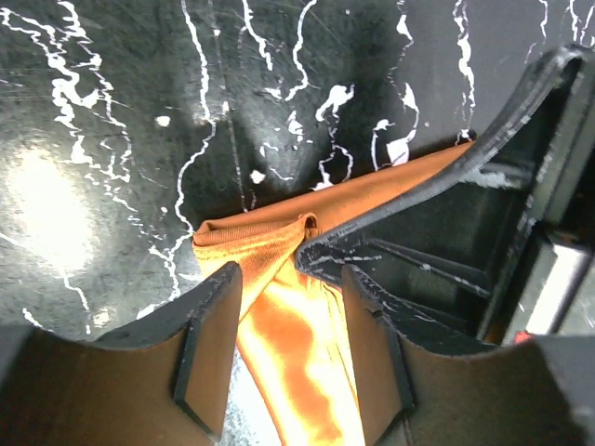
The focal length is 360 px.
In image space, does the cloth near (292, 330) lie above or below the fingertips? below
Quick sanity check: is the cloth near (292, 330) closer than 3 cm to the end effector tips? no
